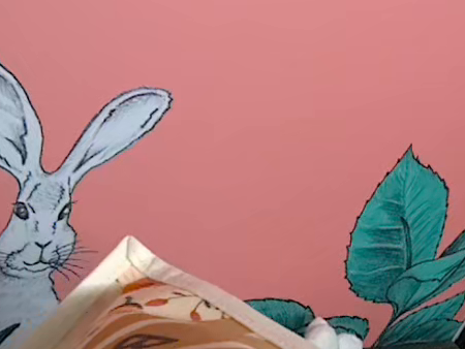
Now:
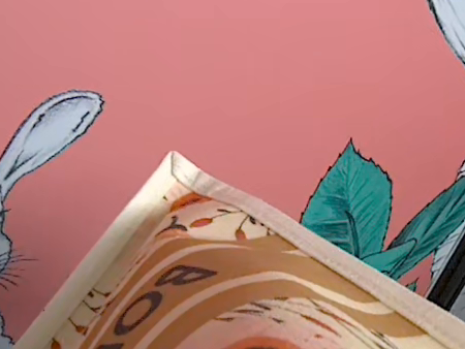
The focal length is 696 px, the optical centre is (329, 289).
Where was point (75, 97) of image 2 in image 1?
[145, 94]
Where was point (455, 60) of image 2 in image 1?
out of view
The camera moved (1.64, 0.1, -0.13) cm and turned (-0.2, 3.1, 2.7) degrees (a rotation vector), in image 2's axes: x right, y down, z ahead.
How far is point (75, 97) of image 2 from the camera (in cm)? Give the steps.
Match in image 1: (145, 94)
Lens distortion: small, but non-square pixels can throw off triangulation
Estimated depth ~ 54.8 cm
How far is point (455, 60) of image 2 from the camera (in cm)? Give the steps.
Match in image 1: out of view, so can't triangulate
Estimated depth ~ 78.2 cm
